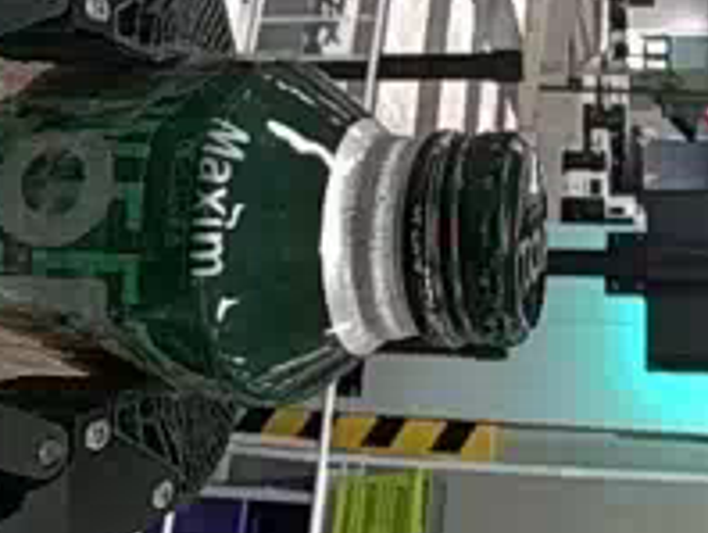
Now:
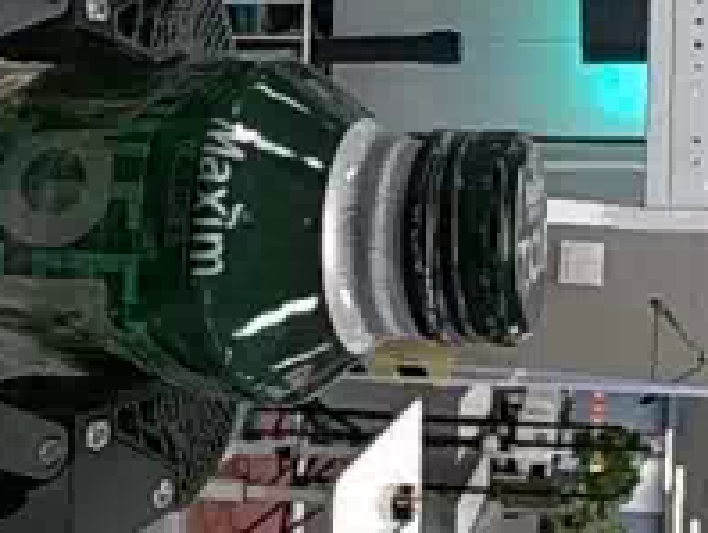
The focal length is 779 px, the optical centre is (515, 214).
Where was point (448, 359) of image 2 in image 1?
out of view
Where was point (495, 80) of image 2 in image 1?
[543, 363]
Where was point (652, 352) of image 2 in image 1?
out of view
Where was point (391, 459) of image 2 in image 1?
out of view
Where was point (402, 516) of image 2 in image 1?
out of view
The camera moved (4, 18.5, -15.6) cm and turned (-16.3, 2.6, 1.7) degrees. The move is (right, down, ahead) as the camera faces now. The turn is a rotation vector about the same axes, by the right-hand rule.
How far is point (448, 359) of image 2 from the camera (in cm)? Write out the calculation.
Match in image 1: out of view, so can't triangulate
Depth by eye ≈ 218.7 cm
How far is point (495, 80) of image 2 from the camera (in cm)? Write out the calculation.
Match in image 1: (543, 363)
Lens distortion: small
With the camera's turn undone = (543, 363) rotated by (16.3, -2.6, -1.7) degrees = (508, 139)
Parallax in y = 139 - 80 = 59 px
Pixels from centre = 139 - 214 = -75 px
Depth = (focal length · move down - pixels from centre · move ahead) / parallax = (779 · 18.5 - (-75) · (-15.6)) / 59 = (14411.5 - 1170) / 59 = 13241.5 / 59 = 224.4 cm
